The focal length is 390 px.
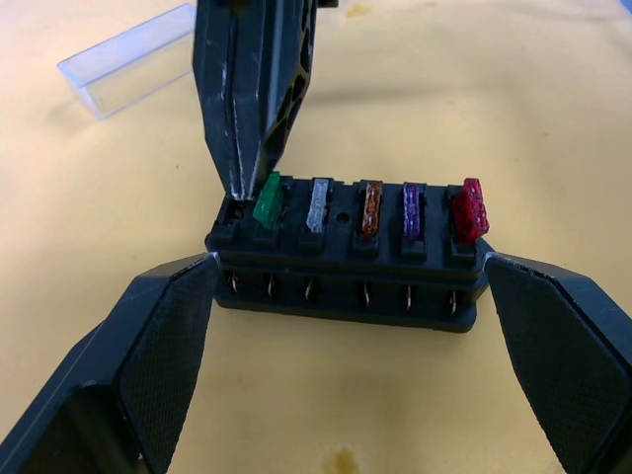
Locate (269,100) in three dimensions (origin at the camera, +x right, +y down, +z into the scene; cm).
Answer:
(-1.3, -3.7, 10.7)

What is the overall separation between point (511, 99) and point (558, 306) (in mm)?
168

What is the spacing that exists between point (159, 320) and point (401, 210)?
0.089m

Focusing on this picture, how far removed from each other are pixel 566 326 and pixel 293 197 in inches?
3.63

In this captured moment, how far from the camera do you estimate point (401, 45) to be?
24.2cm

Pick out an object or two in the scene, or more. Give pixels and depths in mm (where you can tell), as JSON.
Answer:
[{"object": "fuse box", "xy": [348, 259], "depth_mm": 124}, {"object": "clear cover", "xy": [125, 61]}]

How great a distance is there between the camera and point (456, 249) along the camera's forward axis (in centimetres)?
11.9

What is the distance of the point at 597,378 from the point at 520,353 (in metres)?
0.024

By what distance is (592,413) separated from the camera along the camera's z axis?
0.202ft

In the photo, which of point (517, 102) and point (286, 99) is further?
point (517, 102)

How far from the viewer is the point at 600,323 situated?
0.063 metres

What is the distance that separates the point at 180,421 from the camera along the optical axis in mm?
77

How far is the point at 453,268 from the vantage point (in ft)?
0.389

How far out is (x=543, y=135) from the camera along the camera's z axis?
0.608 feet

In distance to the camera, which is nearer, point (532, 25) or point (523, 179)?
point (523, 179)

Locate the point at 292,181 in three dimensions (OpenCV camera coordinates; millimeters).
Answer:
(-8, -20, 141)

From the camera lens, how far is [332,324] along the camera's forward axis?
142mm
